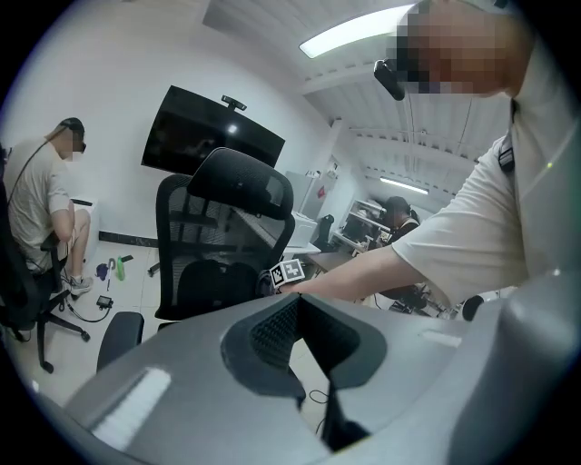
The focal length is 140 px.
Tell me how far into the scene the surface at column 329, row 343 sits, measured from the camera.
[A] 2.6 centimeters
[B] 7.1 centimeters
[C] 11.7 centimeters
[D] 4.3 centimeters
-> B
